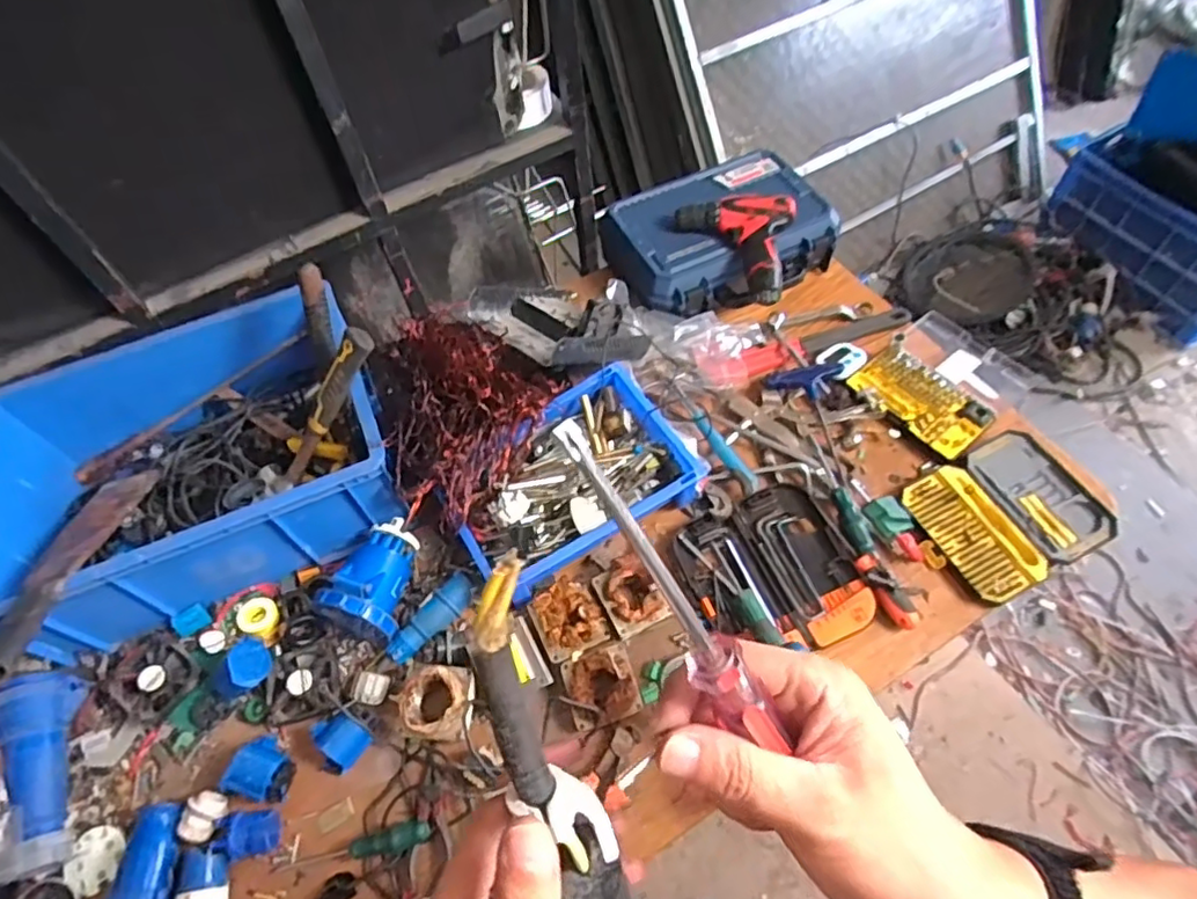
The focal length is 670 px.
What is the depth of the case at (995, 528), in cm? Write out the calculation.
Edge pixels: (939, 552), (1071, 474)
True size ~ 20.6 cm
Apparent size = sqrt((1071 - 939)**2 + (552 - 474)**2) = 153 px
Depth = focal length * true size / apparent size = 670 * 20.6 / 153 = 90.2 cm
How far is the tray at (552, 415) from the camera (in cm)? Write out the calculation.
Edge pixels: (464, 548), (670, 422)
True size ~ 32.4 cm
Apparent size = sqrt((670 - 464)**2 + (548 - 422)**2) = 241 px
Depth = focal length * true size / apparent size = 670 * 32.4 / 241 = 90.1 cm
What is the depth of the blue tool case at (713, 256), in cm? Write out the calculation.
Edge pixels: (617, 278), (827, 201)
True size ~ 38.0 cm
Apparent size = sqrt((827 - 617)**2 + (278 - 201)**2) = 224 px
Depth = focal length * true size / apparent size = 670 * 38.0 / 224 = 113.7 cm
